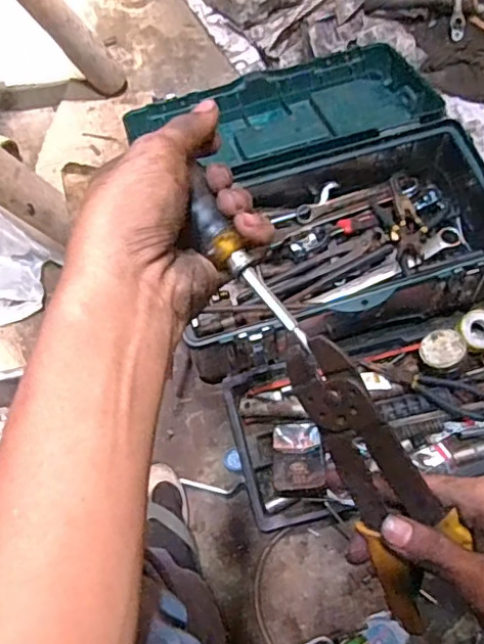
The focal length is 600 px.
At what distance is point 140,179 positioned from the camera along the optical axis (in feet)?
0.864

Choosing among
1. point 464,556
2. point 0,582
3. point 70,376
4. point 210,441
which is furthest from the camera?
point 210,441

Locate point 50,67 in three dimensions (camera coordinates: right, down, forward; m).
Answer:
(-0.336, -0.444, 1.093)

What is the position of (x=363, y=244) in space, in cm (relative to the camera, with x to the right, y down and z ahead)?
(16.9, -10.6, 83.3)

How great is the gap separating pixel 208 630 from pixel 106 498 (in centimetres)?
47.0

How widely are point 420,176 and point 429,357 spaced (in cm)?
29.2

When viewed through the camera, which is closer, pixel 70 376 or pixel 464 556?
pixel 70 376

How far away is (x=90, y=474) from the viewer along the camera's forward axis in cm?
23.8

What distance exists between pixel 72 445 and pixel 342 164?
717 mm

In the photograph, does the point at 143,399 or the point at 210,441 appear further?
the point at 210,441

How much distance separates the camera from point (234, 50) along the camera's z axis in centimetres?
109.3

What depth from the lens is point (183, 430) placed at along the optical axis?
823mm

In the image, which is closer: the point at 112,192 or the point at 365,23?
the point at 112,192

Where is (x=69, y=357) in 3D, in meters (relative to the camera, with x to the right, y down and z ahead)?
(-0.070, 0.015, 0.243)

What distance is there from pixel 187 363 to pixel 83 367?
1.997 ft

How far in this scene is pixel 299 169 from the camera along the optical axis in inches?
33.98

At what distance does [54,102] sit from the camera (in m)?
1.071

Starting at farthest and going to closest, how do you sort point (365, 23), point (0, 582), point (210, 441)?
point (365, 23) > point (210, 441) > point (0, 582)

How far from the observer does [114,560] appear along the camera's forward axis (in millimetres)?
237

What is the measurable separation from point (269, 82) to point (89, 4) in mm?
419

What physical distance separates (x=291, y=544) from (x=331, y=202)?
0.480m

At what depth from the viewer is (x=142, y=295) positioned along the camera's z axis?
262 mm

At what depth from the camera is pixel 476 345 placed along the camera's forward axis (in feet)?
2.649
